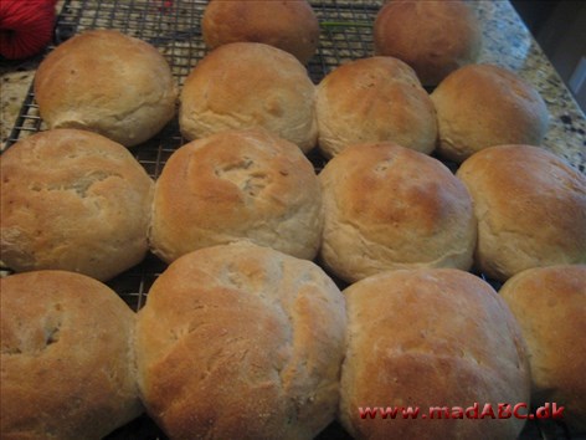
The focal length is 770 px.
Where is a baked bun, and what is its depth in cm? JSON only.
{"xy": [237, 197], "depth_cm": 41.9}
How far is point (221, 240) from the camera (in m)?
0.42
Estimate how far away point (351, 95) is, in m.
0.50
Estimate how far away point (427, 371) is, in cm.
37.1
